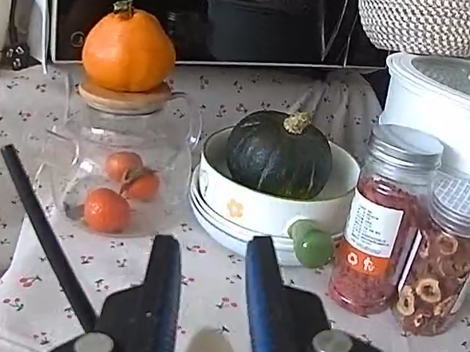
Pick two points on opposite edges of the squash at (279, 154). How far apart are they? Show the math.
Actual size ≈ 9.5 cm
Endpoints: (226, 152), (332, 157)
Size in pixels = √((332 - 226)² + (157 - 152)²) = 106 px
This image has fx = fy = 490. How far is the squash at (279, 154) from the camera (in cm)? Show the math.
Depth = focal length · actual size / size in pixels = 490 · 9.5 / 106 = 43.9 cm
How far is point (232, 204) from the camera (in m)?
0.400
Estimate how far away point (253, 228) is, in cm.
39.5
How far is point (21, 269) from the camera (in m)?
0.364
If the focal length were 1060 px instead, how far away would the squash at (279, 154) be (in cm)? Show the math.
Depth = focal length · actual size / size in pixels = 1060 · 9.5 / 106 = 95.0 cm
